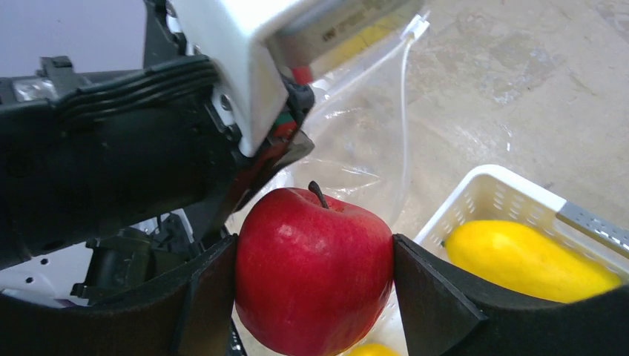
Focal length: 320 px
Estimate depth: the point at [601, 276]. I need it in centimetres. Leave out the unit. 22.8
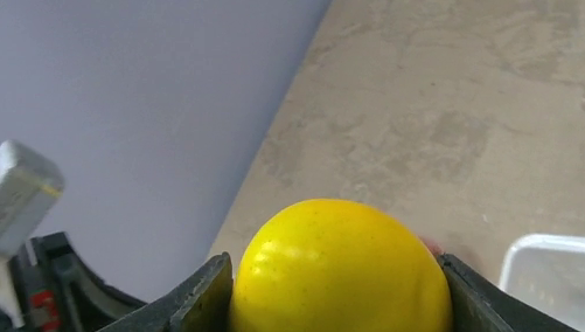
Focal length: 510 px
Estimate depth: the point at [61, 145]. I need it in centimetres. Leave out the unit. 67.3
